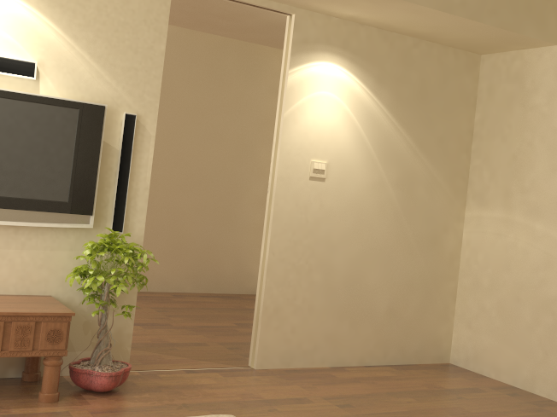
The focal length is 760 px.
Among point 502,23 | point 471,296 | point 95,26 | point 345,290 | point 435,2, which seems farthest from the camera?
point 471,296

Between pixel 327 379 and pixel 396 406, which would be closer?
pixel 396 406

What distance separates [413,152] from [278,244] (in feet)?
4.59

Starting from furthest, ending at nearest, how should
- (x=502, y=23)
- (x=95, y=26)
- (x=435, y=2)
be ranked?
(x=502, y=23), (x=435, y=2), (x=95, y=26)

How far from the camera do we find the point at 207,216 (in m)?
8.73

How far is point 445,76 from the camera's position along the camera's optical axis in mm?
6129

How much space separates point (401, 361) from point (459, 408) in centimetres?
114

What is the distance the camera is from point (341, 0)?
16.5 feet

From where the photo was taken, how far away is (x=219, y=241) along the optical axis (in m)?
8.83

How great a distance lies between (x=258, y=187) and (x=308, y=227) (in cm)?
353

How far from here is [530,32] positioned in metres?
5.48

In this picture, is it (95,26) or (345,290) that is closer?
(95,26)

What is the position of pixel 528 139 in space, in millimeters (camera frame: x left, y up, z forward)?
(-1932, 535, 5824)

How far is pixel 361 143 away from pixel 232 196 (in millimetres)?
3355

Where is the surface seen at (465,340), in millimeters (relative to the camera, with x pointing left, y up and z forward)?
(-1526, -1079, 6250)

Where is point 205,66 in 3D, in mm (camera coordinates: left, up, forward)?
(832, 1625, 8558)

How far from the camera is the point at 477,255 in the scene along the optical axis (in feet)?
20.3

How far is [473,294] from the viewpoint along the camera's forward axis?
621cm

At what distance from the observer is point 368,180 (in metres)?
5.81

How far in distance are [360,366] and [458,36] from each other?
8.67ft

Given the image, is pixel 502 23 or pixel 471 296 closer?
pixel 502 23

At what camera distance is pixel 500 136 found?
6.07 m

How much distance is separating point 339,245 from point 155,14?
2165 mm
